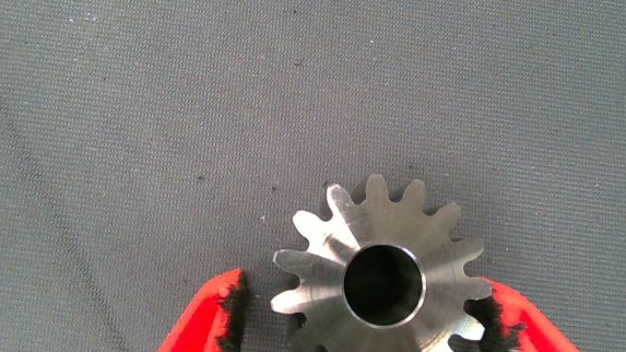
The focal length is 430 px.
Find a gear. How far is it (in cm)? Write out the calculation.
Location: (384, 290)
Edges: (289, 346), (453, 240)
Size in pixels = sqrt((453 - 289)^2 + (346 - 240)^2) = 195 px
Real size ≈ 4.1 cm
Depth = focal length * real size / size in pixels = 430 * 4.1 / 195 = 9.0 cm
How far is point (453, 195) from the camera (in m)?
0.108
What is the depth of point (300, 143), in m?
0.108
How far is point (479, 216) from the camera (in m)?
0.108
